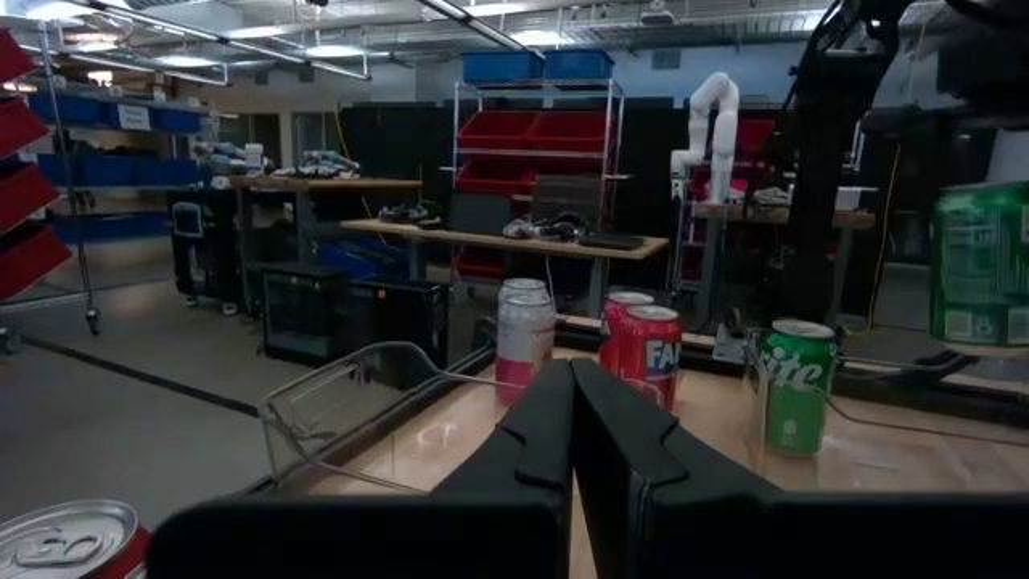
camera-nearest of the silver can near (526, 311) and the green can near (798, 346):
the green can
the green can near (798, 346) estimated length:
12.8 cm
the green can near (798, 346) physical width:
5.5 cm
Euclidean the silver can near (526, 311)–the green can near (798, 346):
26.9 cm
